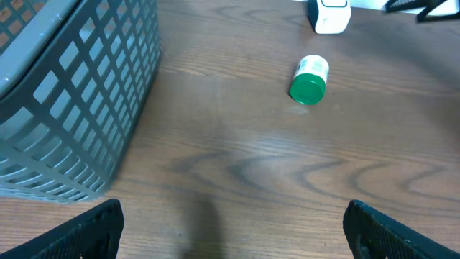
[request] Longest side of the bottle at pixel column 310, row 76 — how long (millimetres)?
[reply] 102 millimetres
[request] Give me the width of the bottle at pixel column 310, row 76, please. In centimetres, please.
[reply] 6.0 centimetres
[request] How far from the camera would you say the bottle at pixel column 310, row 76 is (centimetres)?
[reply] 45.0 centimetres
